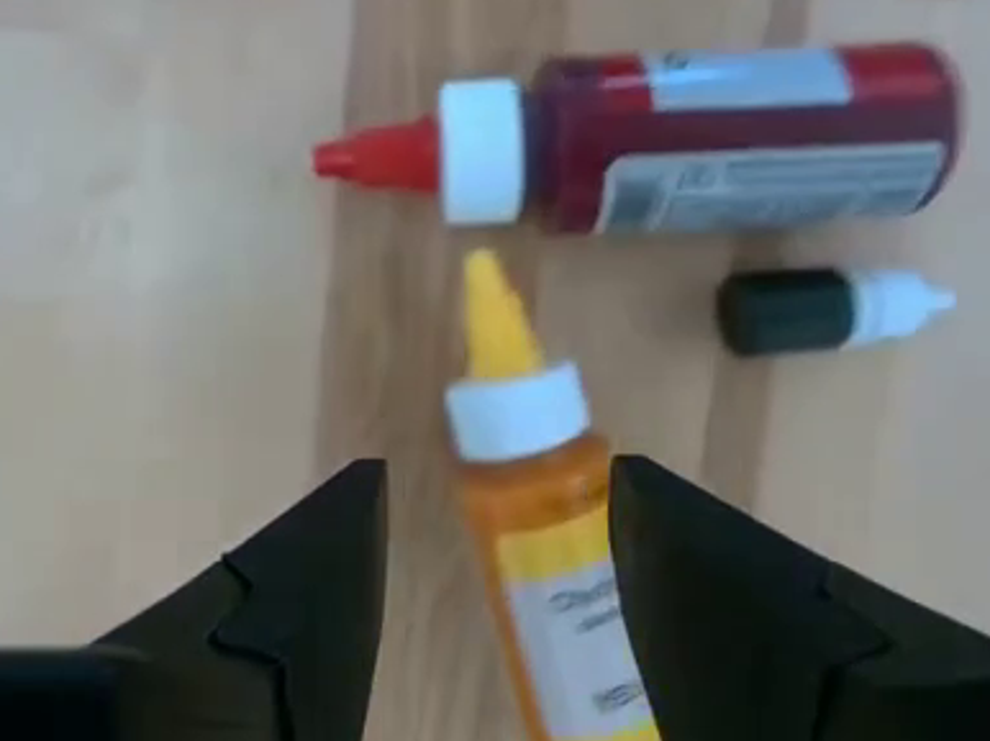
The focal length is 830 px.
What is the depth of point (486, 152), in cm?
15.5
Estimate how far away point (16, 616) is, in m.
0.192
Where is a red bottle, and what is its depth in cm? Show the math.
Position in the image: (796, 137)
Edges: (316, 154), (956, 131)
Size in the image = sqrt((956 - 316)^2 + (154 - 131)^2) = 640 px
Real size: about 12.0 cm
Depth = focal length * real size / size in the image = 830 * 12.0 / 640 = 15.6 cm
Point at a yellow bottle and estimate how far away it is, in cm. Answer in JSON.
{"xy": [534, 473], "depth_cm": 15.9}
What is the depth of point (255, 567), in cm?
7.4
